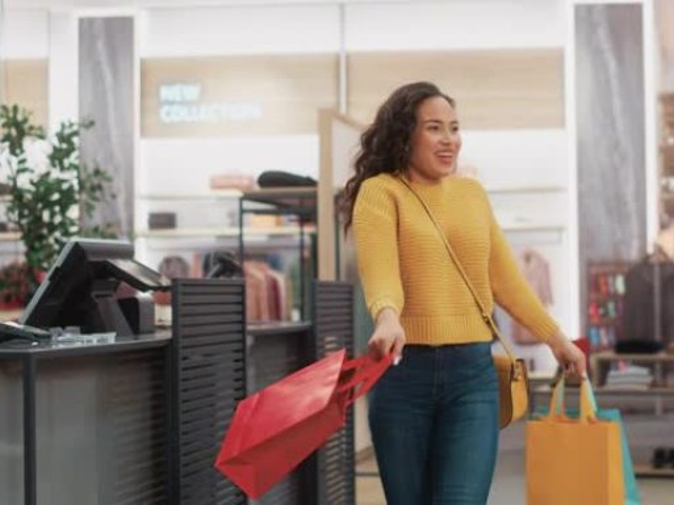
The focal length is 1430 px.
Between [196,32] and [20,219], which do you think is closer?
[20,219]

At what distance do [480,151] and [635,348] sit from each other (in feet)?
7.45

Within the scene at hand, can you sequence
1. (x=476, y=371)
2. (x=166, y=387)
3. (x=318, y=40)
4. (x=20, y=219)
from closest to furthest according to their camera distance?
(x=476, y=371)
(x=166, y=387)
(x=20, y=219)
(x=318, y=40)

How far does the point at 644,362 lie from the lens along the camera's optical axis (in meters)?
9.15

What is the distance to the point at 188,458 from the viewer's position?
400 cm

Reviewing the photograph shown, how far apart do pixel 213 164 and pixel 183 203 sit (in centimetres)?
39

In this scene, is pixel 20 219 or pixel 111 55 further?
pixel 111 55

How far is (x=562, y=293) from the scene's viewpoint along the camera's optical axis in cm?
1045

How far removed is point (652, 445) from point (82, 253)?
619 centimetres

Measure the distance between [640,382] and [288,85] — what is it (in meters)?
3.70

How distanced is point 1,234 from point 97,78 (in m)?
1.52

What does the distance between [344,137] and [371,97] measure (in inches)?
82.0

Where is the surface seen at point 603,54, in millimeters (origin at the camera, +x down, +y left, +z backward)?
(-1432, -1925, -10253)

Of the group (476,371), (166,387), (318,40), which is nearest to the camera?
(476,371)

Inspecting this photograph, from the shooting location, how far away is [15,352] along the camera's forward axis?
304 cm

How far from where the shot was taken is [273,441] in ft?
9.12

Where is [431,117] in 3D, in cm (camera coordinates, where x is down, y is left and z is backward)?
(-31, -21, -322)

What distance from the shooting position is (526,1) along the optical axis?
418 inches

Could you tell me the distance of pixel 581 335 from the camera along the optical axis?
10100mm

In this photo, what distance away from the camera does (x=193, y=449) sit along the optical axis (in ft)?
13.3

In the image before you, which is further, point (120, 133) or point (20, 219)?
point (120, 133)

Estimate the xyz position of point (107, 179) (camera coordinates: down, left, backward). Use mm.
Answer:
(-503, 1571, -9775)

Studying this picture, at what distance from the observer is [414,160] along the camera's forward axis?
3.21 m
